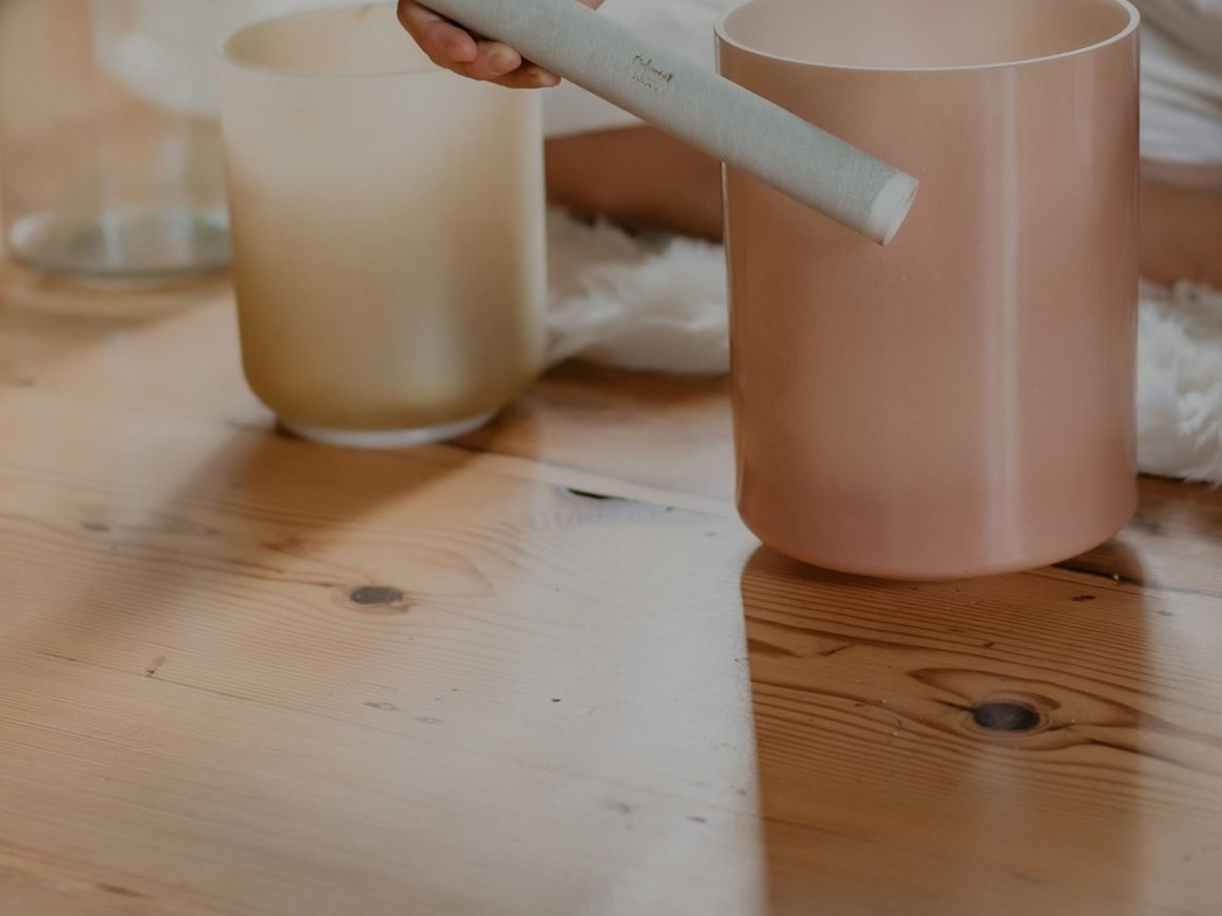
[request] How far does the pink singing bowl located at <966, 289> lie from the point of view of this shot? Answer in a sentence.
[reply] I'd say 1.69 m.
[request] The white suede mallet located at <655, 86> is how far from the camera? Tell me briefly.
[reply] 1.60 m.
[request] Please work out how wide the frosted white singing bowl located at <380, 231> is. Answer in a sentence.
[reply] I'd say 0.15 m.
